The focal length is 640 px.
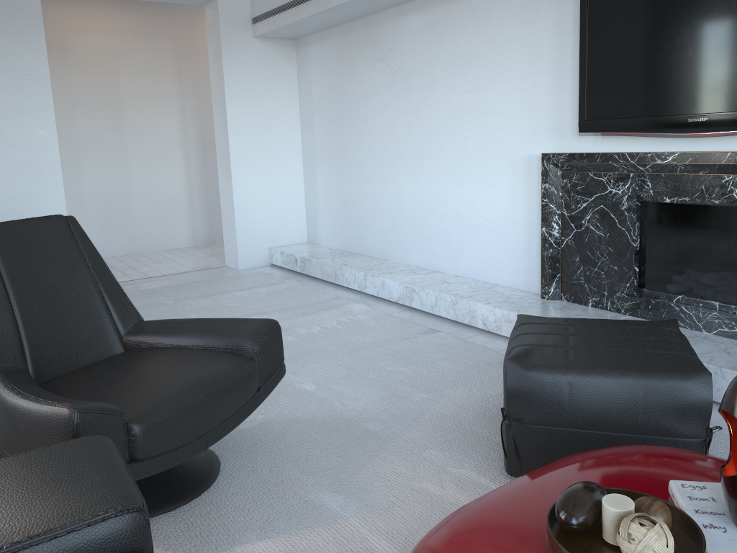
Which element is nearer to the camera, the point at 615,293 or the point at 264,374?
the point at 264,374

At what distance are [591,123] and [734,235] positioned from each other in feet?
2.55

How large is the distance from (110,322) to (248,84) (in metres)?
3.45

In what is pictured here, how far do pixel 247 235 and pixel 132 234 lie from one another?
1.70 m

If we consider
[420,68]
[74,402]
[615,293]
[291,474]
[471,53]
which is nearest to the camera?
[74,402]

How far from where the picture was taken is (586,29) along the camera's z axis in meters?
2.91

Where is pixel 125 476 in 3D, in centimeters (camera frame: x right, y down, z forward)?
(-47, 43, 122)

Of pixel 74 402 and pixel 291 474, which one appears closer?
pixel 74 402

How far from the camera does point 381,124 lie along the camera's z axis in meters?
4.53

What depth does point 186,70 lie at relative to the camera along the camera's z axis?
21.3 ft

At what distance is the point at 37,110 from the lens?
14.4ft

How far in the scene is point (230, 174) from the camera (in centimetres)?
524

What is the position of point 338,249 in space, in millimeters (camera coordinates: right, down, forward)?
(-245, -12, 5228)

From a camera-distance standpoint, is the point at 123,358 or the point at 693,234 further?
the point at 693,234

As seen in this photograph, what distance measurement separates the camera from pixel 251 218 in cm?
537

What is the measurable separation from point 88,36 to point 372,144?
319cm

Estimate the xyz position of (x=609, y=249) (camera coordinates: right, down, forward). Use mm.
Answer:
(1155, -7, 3060)

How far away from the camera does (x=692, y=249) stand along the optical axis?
277 cm

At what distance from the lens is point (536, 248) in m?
3.48

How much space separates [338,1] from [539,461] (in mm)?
3207

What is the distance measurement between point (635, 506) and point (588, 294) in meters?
2.25

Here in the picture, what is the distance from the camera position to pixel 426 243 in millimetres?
4279

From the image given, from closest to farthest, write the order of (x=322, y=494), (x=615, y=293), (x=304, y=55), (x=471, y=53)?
(x=322, y=494) → (x=615, y=293) → (x=471, y=53) → (x=304, y=55)
